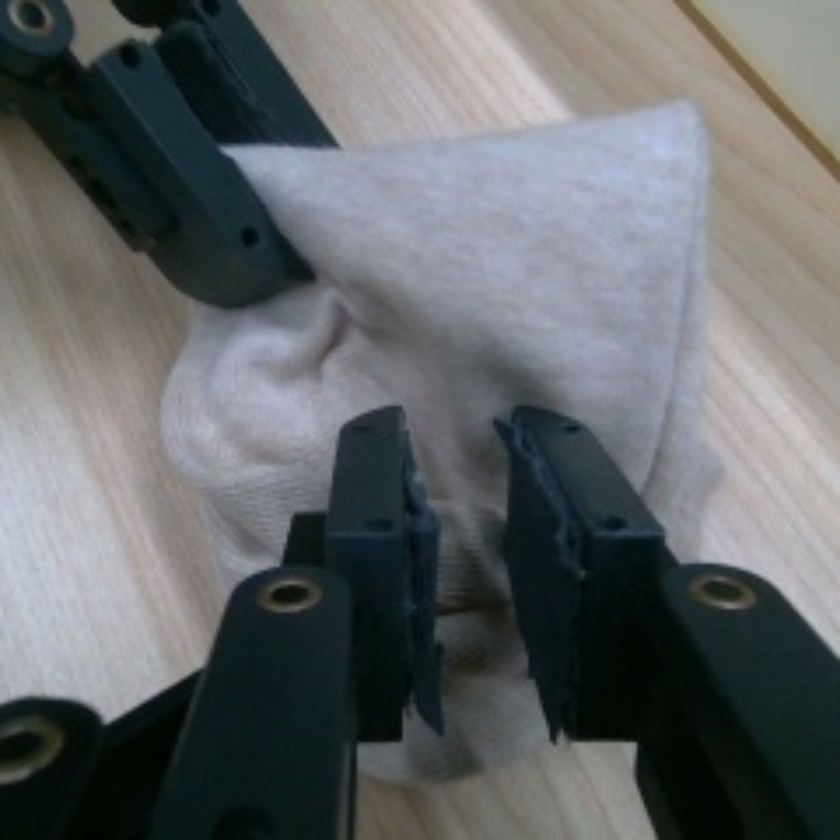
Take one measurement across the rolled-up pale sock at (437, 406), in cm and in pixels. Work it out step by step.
True span ≈ 7.5 cm
Edge pixels: (429, 146), (450, 775)
Span in the image = √((450 − 429)² + (775 − 146)²) = 629 px
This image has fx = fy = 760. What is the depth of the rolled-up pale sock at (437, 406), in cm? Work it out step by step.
Depth = focal length × true span / span in the image = 760 × 7.5 / 629 = 9.1 cm
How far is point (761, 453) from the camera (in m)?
0.13
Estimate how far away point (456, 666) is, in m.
0.09
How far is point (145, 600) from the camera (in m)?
0.12
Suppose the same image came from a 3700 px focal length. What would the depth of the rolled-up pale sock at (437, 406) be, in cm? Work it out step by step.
Depth = focal length × true span / span in the image = 3700 × 7.5 / 629 = 44.1 cm
